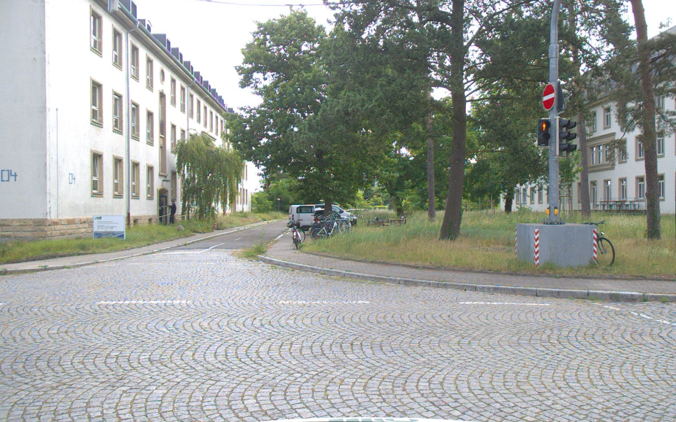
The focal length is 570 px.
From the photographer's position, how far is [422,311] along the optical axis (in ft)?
27.4

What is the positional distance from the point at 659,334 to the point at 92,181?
27231 millimetres

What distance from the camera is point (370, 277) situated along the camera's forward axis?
13.2 meters

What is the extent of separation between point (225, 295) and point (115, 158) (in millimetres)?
24385

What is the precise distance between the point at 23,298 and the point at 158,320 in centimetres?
368

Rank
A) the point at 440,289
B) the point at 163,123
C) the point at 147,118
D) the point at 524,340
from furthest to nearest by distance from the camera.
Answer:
the point at 163,123 > the point at 147,118 > the point at 440,289 > the point at 524,340

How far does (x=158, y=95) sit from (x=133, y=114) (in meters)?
4.88

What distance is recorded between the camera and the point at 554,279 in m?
11.8

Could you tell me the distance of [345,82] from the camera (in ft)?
70.7

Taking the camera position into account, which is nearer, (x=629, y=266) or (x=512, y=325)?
(x=512, y=325)

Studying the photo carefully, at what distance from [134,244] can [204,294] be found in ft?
49.4

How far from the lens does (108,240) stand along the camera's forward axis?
22.2m

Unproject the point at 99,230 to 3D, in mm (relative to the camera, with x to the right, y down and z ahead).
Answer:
(-10281, 937, 23919)

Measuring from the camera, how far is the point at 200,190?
43982 mm

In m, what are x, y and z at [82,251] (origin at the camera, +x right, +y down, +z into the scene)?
(-9.52, 1.52, 20.72)

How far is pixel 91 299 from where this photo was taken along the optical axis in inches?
374

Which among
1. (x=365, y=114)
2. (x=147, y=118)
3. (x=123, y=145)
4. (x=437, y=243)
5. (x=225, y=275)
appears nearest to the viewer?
(x=225, y=275)

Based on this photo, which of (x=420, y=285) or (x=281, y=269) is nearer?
(x=420, y=285)

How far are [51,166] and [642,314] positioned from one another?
2322 cm

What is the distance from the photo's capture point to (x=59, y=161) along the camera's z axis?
25.0 meters

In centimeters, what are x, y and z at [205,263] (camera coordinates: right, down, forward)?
(-397, 154, 1636)

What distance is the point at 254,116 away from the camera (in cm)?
3294

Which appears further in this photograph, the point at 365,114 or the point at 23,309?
the point at 365,114
